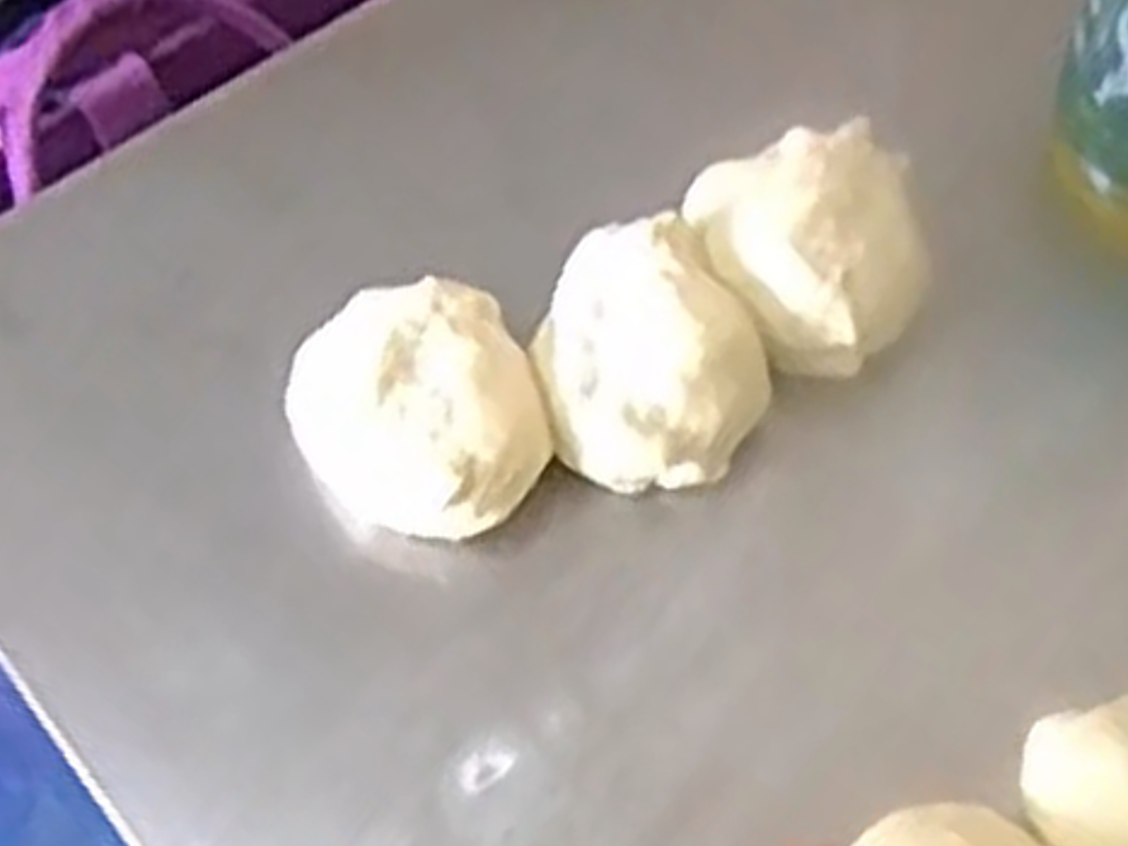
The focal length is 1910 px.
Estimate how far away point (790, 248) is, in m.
0.56
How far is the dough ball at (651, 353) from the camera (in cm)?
56.8
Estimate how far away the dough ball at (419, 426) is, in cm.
56.2
